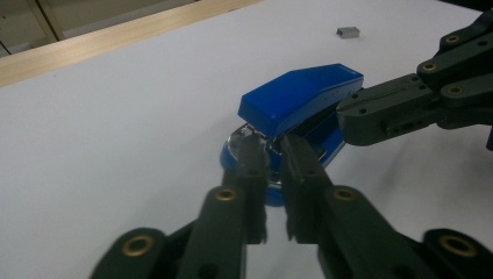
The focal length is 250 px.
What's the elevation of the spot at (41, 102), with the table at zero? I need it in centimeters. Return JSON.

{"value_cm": 0.0}

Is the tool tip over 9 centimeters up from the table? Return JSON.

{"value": false}

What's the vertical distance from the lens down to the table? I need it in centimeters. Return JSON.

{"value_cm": 13.9}

